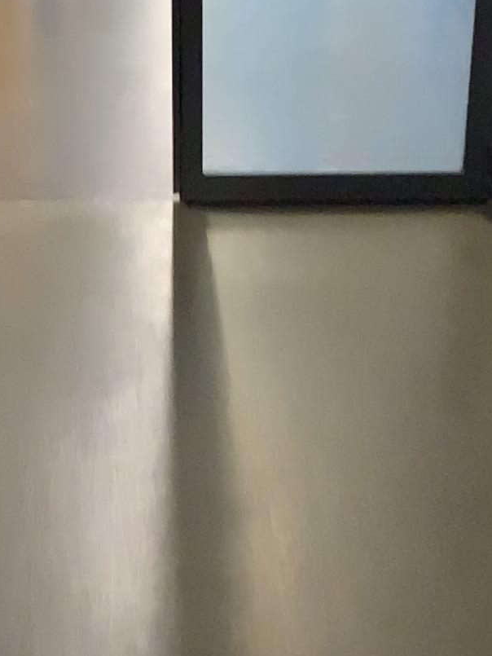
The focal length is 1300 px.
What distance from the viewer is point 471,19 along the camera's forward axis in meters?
3.66

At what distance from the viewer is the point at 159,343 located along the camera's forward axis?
3.12 metres

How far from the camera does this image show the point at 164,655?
214 centimetres

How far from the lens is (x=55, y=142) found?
175 inches

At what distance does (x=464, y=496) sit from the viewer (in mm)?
2563

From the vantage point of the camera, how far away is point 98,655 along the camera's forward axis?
213 centimetres

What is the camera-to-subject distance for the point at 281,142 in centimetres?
385

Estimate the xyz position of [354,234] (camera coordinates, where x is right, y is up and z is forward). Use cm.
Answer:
(31, 27, 376)

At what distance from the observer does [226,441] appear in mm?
2722

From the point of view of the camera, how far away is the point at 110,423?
2.78 metres

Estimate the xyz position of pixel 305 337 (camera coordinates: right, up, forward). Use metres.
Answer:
(0.14, -0.02, 3.16)
